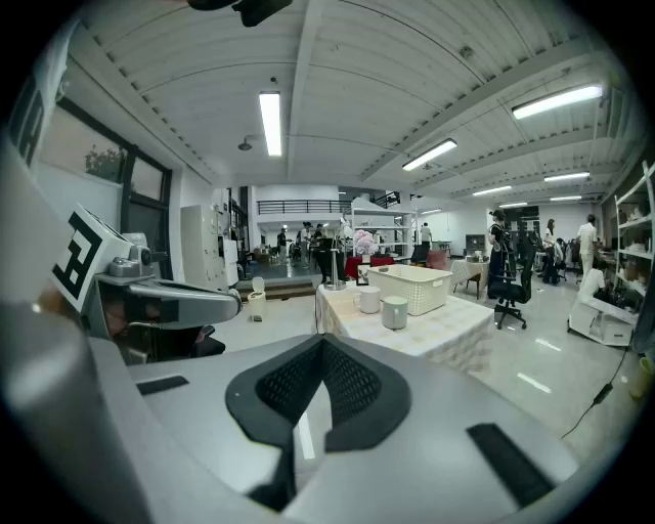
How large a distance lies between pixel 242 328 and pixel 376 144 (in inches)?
146.69

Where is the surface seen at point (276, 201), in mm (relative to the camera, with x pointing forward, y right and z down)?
(4089, -1438, -1673)

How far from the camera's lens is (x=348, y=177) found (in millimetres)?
3752

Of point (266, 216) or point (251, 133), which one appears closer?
point (251, 133)

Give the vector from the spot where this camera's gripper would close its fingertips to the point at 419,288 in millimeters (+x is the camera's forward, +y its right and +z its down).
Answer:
(392, 330, 45)

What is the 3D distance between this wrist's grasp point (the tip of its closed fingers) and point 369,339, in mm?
389

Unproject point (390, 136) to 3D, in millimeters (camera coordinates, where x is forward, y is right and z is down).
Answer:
(2105, 1057, -2099)

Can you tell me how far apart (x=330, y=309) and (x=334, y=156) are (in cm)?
315.9

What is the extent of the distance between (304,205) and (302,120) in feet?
8.448

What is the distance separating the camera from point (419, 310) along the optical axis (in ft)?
1.686

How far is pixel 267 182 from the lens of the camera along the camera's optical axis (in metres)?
3.347

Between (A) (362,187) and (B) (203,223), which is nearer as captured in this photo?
(B) (203,223)

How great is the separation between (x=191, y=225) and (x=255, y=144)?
1.719m

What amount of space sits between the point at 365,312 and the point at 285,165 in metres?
3.481

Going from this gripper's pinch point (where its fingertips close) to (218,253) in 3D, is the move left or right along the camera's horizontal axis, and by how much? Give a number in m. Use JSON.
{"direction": "left", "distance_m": 2.114}

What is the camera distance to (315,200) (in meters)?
4.274

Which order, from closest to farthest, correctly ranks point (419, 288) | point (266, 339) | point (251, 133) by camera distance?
point (419, 288) < point (266, 339) < point (251, 133)

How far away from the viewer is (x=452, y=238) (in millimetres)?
4065

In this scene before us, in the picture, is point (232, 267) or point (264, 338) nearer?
point (264, 338)

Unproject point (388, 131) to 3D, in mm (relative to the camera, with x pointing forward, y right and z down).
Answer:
(1979, 975, -2084)

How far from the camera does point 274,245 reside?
14.700 feet

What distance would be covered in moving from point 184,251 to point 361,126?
3.438 metres

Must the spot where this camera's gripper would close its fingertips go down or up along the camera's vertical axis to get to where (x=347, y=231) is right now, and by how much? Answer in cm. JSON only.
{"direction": "up", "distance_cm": 20.9}

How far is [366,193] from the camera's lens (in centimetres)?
459.7

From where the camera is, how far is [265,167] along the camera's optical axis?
2.985 metres

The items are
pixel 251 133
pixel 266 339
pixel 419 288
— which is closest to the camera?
pixel 419 288

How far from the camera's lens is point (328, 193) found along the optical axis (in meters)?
4.395
